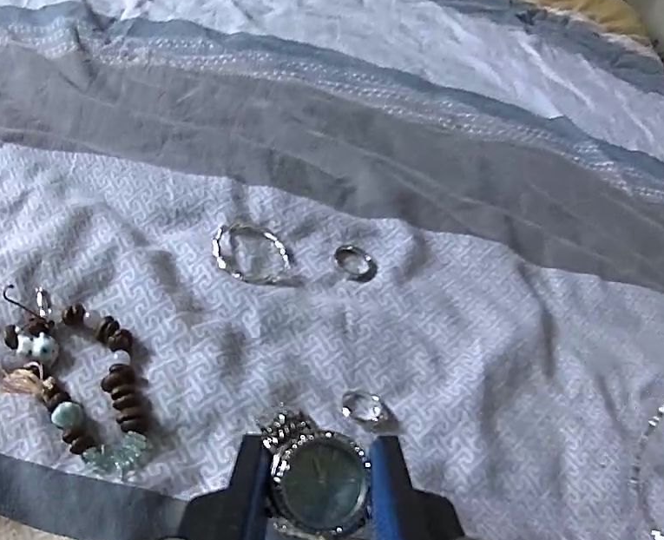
Depth of the point at x=171, y=162 from the viewer, in centimetres? No need to be exact. -> Roughly 29 centimeters.
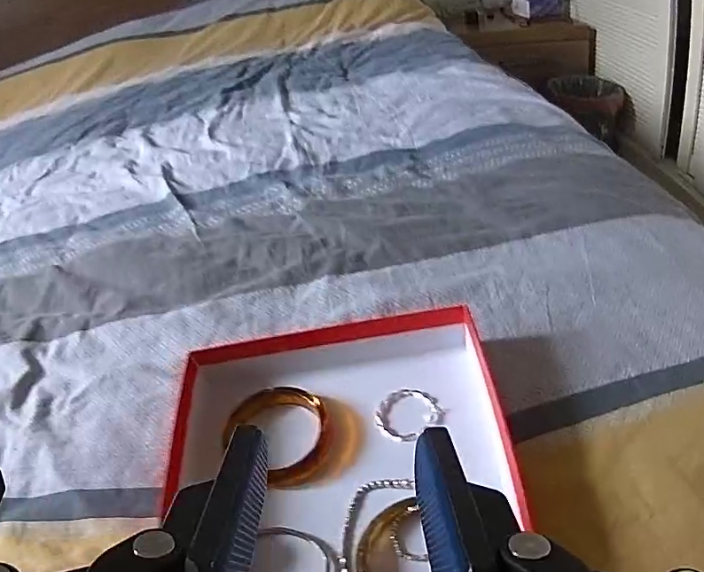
Depth of the point at x=532, y=120 from the viewer, in centimetres? No need to be exact. -> Roughly 71 centimeters.
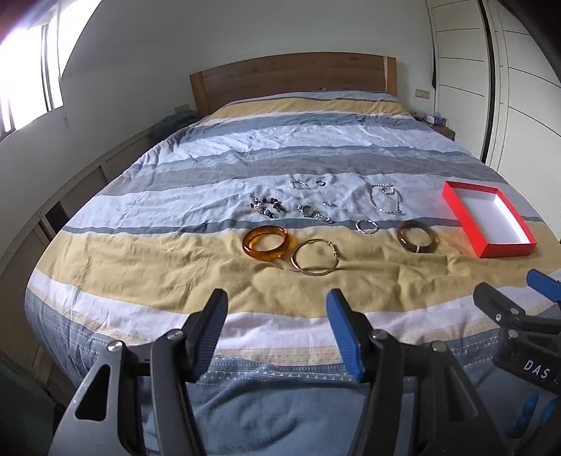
Depth of the point at x=409, y=195 from the viewer, in centimetres? No need to be exact. -> Roughly 41 centimeters.
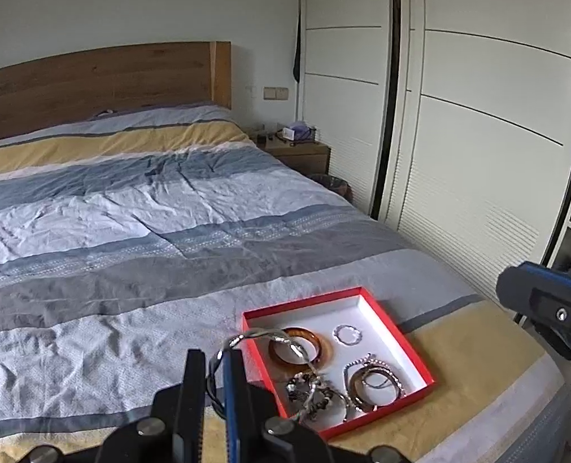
Depth of the point at x=323, y=433 from the viewer, in centimetres? No need to be exact. -> Roughly 33 centimeters.
